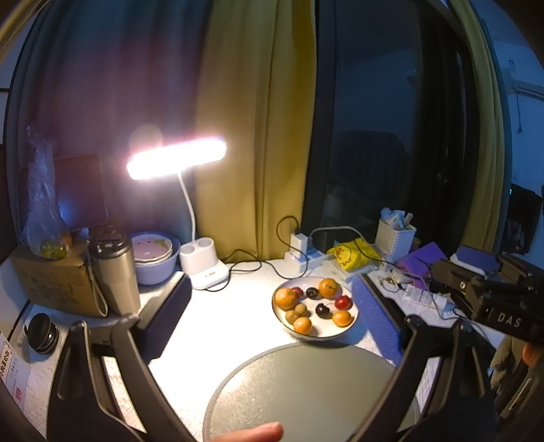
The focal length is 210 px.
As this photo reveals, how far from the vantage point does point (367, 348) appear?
0.30 metres

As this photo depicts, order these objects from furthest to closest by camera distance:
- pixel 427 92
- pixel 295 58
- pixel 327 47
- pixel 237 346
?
1. pixel 427 92
2. pixel 327 47
3. pixel 295 58
4. pixel 237 346

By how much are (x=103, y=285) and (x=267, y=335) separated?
1.018ft

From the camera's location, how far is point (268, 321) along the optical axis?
37.2 centimetres

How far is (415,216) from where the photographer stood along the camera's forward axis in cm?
91.9

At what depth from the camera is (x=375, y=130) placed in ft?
2.05

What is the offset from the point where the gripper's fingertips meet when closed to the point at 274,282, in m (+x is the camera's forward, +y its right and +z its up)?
(0.361, 0.010, -0.116)

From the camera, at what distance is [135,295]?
1.053 ft

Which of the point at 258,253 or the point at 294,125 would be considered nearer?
the point at 294,125

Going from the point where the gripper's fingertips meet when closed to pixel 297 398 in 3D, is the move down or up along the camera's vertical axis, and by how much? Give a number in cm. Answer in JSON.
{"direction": "down", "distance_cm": 22.3}

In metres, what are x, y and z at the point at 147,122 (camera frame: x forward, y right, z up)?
(0.369, -0.273, 0.217)

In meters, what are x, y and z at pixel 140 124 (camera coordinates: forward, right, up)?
(0.366, -0.291, 0.214)

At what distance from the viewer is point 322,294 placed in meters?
0.42

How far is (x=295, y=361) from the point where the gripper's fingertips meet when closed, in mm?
253

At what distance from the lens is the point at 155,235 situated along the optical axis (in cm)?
47.1

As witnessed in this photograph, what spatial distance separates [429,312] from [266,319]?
0.39 metres

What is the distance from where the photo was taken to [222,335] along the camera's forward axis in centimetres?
32.6

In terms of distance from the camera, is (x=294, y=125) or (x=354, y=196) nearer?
(x=294, y=125)

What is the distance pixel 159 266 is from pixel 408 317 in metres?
0.43

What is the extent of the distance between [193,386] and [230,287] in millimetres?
259

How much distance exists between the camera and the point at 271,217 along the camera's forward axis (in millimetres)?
531

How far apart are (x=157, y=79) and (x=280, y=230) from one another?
19.15 inches

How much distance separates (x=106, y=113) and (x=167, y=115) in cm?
16.1

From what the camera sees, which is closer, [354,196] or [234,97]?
[234,97]

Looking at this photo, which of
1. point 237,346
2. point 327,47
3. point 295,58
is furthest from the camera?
point 327,47

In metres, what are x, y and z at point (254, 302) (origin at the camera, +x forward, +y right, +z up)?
(0.420, -0.033, -0.176)

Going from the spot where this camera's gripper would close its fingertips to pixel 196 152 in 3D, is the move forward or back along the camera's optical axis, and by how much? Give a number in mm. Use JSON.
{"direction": "forward", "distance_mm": 158}
